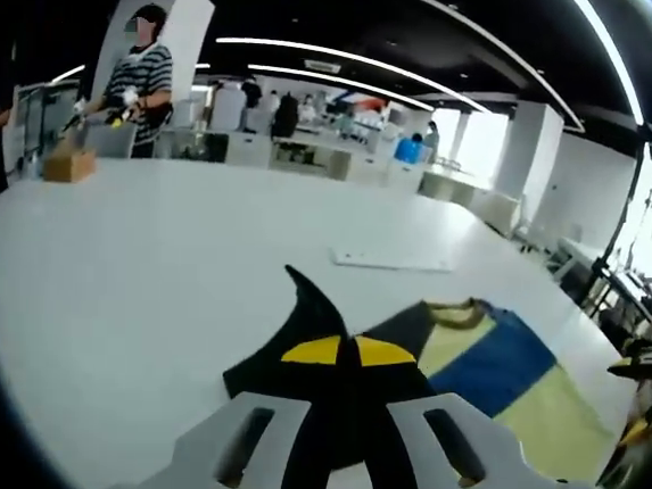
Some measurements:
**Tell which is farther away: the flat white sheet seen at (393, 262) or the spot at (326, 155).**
spot at (326, 155)

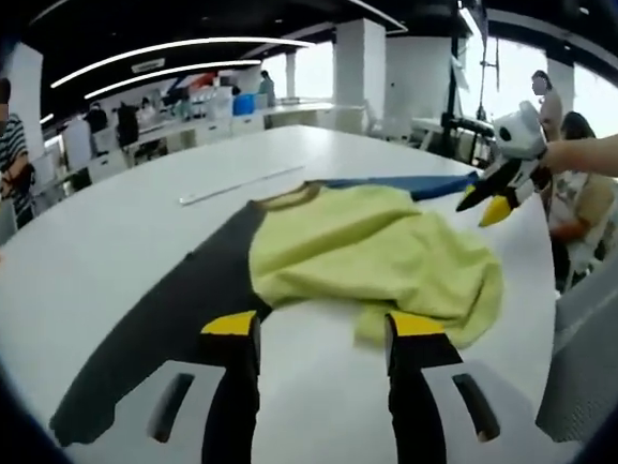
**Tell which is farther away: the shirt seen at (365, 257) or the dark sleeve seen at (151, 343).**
shirt

